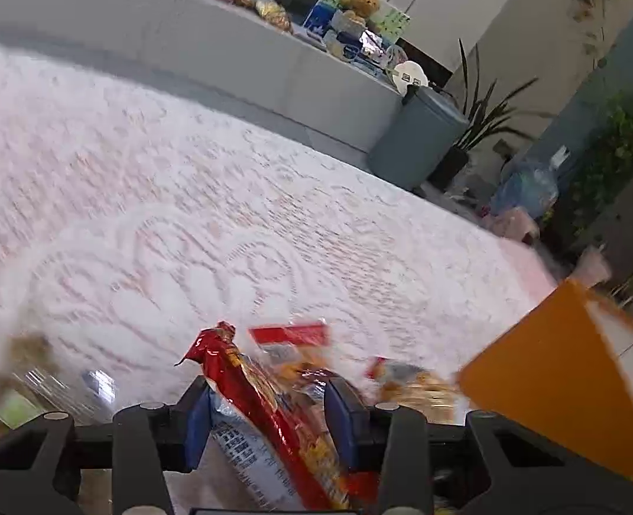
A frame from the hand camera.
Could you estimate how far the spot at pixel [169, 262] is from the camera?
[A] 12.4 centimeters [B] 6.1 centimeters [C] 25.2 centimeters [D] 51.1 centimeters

[C] 25.2 centimeters

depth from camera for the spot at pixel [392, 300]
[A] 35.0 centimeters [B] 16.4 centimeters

[A] 35.0 centimeters

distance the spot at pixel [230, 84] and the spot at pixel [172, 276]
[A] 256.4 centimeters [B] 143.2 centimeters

[B] 143.2 centimeters

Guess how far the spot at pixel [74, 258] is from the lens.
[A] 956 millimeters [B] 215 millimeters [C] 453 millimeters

[B] 215 millimeters

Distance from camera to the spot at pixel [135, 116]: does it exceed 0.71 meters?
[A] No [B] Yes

[A] No

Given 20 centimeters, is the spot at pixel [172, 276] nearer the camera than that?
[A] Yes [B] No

[B] No

